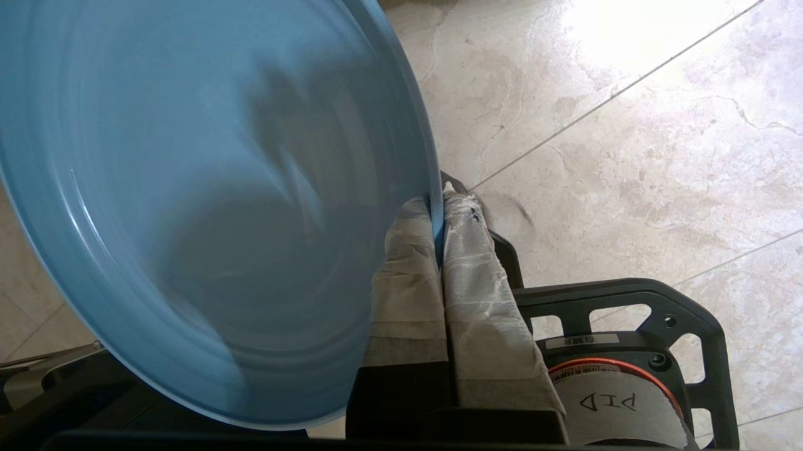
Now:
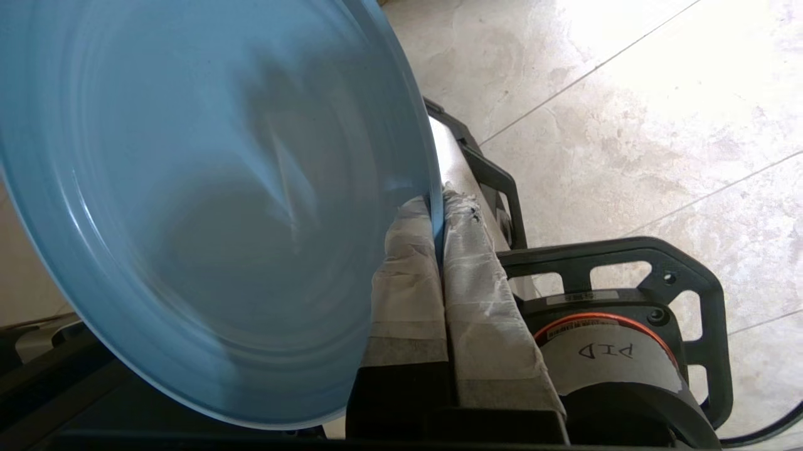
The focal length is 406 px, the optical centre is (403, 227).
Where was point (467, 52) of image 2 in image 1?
[452, 79]
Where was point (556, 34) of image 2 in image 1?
[562, 56]
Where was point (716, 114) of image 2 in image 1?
[765, 153]
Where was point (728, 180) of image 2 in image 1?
[780, 232]
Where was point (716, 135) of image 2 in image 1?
[764, 178]
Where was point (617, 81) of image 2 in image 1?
[639, 113]
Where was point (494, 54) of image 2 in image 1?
[484, 81]
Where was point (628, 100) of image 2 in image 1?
[653, 136]
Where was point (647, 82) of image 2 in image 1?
[676, 115]
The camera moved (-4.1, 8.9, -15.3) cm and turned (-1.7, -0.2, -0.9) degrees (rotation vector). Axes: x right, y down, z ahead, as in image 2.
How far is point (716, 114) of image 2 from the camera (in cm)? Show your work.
Same point in image 1: (765, 153)
Lens distortion: small
With the camera's turn undone = (765, 153) rotated by (1.7, 0.2, 0.9) degrees = (771, 146)
Shift in x = 771 - 716 = 55 px
Pixels from centre = 771 - 403 = 368 px
Depth = (focal length × move right - pixels from centre × move ahead) / shift = (406 × (-4.1) - 368 × (-15.3)) / 55 = (-1664.6 - (-5630.4)) / 55 = 3965.8 / 55 = 72.1 cm
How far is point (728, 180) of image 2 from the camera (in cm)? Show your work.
Same point in image 1: (780, 232)
Lens distortion: small
With the camera's turn undone = (780, 232) rotated by (1.7, 0.2, 0.9) degrees = (783, 226)
Shift in x = 783 - 728 = 55 px
Pixels from centre = 783 - 403 = 380 px
Depth = (focal length × move right - pixels from centre × move ahead) / shift = (406 × (-4.1) - 380 × (-15.3)) / 55 = (-1664.6 - (-5814)) / 55 = 4149.4 / 55 = 75.4 cm
